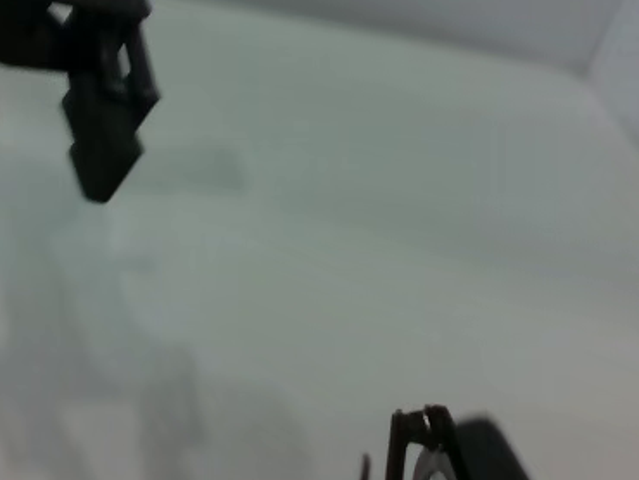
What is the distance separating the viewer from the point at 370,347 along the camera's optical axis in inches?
20.11

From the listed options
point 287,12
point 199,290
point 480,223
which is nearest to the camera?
point 199,290

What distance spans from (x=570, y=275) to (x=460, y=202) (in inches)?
3.09

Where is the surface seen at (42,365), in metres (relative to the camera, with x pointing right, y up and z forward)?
(-0.116, -0.052, 0.433)

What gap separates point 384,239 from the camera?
23.31 inches

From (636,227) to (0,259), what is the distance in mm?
416

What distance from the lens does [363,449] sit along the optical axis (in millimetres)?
454

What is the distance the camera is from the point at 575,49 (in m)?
0.87

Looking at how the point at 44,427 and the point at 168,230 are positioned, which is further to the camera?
the point at 168,230

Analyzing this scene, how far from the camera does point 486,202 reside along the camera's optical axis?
26.03 inches

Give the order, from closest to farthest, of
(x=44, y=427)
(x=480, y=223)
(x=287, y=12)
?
(x=44, y=427)
(x=480, y=223)
(x=287, y=12)

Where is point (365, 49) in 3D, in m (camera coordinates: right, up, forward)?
(0.035, 0.145, 0.794)

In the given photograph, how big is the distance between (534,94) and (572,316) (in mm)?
281

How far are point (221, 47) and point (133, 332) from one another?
12.21 inches

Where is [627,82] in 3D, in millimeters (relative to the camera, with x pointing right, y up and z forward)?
(230, 119, 801)

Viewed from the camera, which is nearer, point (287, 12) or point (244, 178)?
point (244, 178)

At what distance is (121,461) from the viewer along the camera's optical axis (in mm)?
406

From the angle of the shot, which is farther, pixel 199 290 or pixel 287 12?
pixel 287 12

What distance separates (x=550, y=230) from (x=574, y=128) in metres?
0.16

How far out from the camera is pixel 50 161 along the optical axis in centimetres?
55.1

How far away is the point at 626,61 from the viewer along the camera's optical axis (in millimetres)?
807

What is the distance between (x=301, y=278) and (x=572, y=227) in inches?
8.50

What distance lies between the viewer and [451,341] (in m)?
0.54
